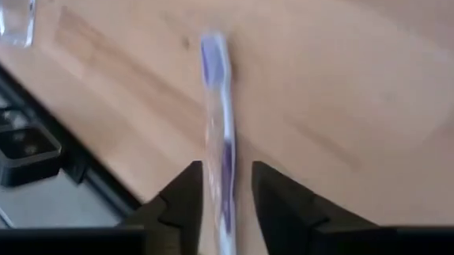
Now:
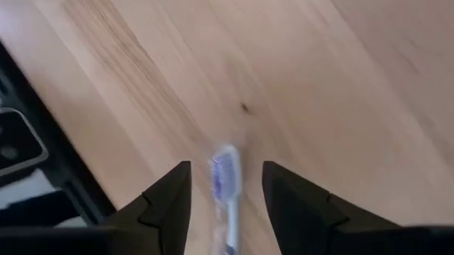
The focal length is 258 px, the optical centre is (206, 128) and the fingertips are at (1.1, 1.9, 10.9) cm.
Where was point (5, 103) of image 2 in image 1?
[30, 125]
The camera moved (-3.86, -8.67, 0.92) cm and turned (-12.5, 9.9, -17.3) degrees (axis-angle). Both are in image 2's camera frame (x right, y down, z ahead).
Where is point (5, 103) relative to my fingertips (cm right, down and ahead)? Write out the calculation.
Match in image 1: (30, 125)
Lens distortion: small
Without the rotation = (30, 125) rotated by (12.5, -9.9, 17.3) degrees = (-36, -9)
Shift in y = -9 - 103 = -112 px
Pixels from centre = -9 - 128 = -137 px
Depth = (focal length × move down - pixels from centre × move ahead) / shift = (258 × (-8.67) - (-137) × 0.92) / (-112) = (-2236.86 - (-126.04)) / (-112) = -2110.82 / (-112) = 18.8 cm
Right of the camera ≈ -14.8 cm
Down from the camera ≈ -1.9 cm
From the fingertips = (right, down, depth) - fingertips = (-14.8, -1.9, 18.8) - (1.1, 1.9, 10.9) = (-15.9, -3.8, 7.9) cm
Between the fingers? no
